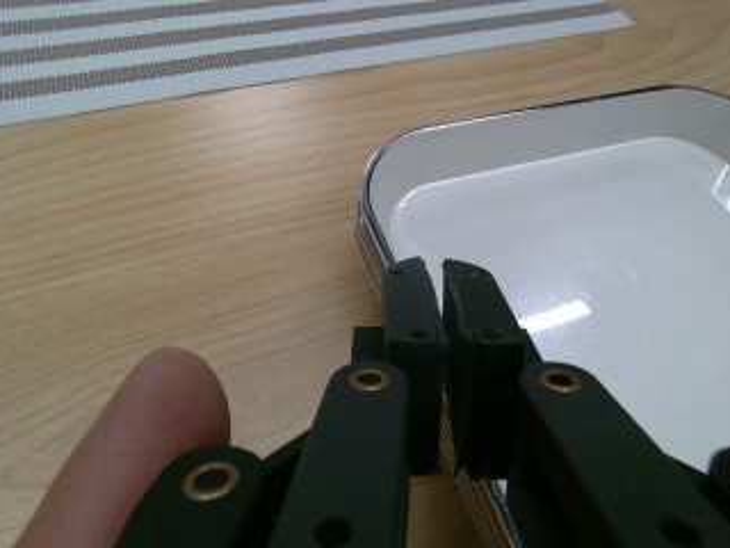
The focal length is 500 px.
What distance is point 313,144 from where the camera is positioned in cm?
19.1

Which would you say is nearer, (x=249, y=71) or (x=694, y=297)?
(x=694, y=297)

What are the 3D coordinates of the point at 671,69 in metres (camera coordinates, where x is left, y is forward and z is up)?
(-0.158, 0.245, 0.105)

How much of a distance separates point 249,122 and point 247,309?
0.278 feet

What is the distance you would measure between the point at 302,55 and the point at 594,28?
0.530ft

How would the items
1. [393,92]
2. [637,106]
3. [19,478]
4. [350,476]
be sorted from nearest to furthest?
[350,476] → [19,478] → [637,106] → [393,92]

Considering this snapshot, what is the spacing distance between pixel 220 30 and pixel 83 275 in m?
0.139

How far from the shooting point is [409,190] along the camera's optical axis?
16.6cm

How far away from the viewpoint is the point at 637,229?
16.6 centimetres

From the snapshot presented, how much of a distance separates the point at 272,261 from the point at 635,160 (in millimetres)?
139

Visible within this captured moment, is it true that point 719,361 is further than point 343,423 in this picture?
Yes

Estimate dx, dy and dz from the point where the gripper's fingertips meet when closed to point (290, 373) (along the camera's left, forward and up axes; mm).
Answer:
(36, 25, -20)

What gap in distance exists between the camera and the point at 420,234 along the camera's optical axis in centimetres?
15.8

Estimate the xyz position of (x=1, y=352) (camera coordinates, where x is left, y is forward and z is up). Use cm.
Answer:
(9.6, 13.5, -2.1)

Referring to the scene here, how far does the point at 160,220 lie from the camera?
0.541ft

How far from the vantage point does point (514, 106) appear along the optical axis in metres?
0.216

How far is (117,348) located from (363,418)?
0.334 ft

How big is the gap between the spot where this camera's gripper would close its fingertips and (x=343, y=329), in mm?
41

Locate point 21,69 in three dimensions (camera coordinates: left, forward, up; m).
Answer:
(0.137, 0.203, 0.081)

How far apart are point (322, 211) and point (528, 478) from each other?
12.1 centimetres

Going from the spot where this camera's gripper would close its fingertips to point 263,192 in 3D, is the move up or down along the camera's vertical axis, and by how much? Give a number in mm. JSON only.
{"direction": "up", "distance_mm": 36}

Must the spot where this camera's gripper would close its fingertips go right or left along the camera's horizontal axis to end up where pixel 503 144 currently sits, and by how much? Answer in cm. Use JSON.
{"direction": "right", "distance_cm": 3.2}

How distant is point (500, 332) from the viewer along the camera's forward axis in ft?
0.247

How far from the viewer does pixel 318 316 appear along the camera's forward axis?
5.84 inches

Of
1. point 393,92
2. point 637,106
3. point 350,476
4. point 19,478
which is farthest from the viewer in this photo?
point 393,92

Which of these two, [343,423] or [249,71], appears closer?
[343,423]

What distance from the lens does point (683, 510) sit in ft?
0.148
